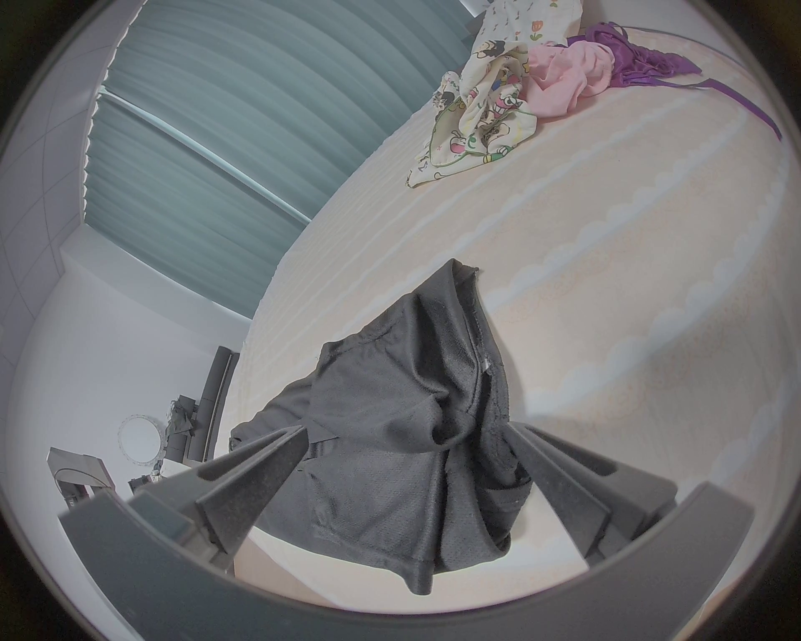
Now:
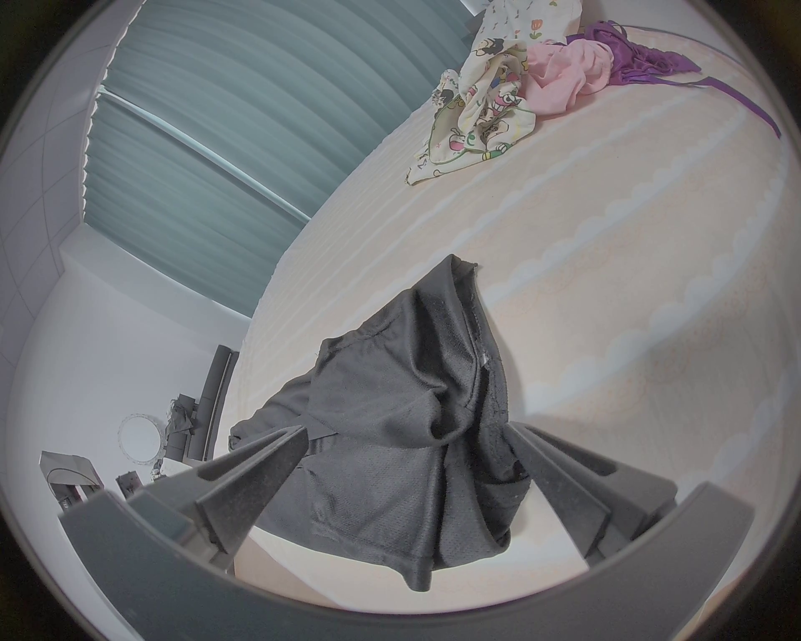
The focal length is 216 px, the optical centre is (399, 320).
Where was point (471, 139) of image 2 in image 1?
[472, 142]
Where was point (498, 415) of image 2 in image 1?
[499, 419]
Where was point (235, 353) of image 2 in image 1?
[236, 355]
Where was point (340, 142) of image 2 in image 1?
[340, 143]
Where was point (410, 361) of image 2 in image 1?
[411, 365]
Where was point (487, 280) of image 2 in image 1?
[488, 284]
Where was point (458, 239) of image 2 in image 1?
[459, 243]
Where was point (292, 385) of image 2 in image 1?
[292, 388]
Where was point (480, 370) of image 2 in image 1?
[481, 376]
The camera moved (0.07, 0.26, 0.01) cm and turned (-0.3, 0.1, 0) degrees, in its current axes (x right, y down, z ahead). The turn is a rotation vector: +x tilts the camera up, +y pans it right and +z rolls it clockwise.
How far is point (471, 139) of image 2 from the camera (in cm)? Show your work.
In image 1: (472, 142)
Lens distortion: too large to triangulate
Depth ≈ 21.6 cm
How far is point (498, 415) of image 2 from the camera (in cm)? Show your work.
In image 1: (499, 419)
Lens distortion: too large to triangulate
Depth ≈ 10.7 cm
